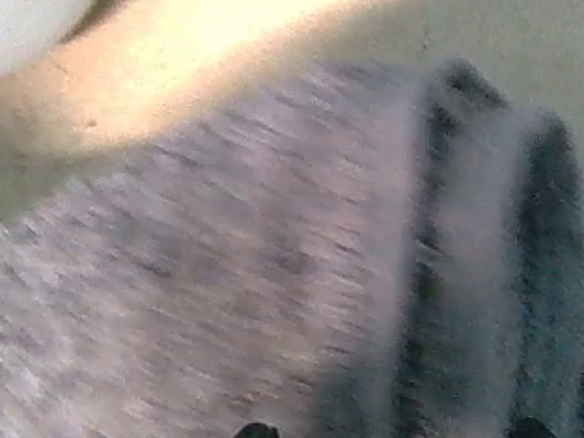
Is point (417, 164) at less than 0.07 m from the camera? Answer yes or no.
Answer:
no
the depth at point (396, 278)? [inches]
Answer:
Maybe 3.7 in.
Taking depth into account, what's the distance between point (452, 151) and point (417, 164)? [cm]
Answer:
Around 0.6 cm, point to point.
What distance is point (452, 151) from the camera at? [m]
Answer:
The depth is 0.097 m.
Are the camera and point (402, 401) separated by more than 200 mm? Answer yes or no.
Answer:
no
